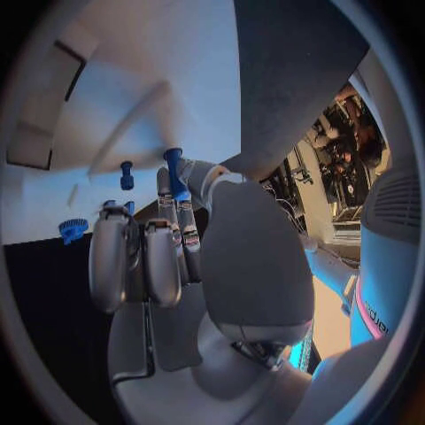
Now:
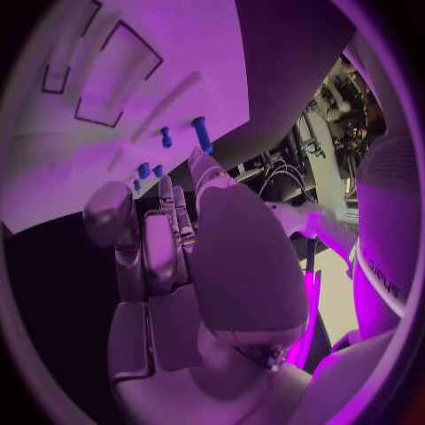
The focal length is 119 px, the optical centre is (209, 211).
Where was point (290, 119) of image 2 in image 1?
[286, 149]
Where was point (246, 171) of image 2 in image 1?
hidden
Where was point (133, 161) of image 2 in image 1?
[94, 199]
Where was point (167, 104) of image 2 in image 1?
[123, 131]
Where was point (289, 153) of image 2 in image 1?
[280, 184]
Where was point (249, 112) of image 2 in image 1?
[241, 140]
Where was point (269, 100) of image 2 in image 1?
[265, 128]
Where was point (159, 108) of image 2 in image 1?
[113, 136]
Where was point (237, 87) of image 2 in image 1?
[227, 107]
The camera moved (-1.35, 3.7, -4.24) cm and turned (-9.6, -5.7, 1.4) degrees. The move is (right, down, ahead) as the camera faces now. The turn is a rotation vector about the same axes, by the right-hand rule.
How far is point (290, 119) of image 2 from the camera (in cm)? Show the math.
Same point in image 1: (286, 149)
Lens distortion: too large to triangulate
Estimated depth: about 28.2 cm
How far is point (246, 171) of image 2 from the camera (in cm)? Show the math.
Same point in image 1: hidden, so can't triangulate
Estimated depth: about 160.1 cm
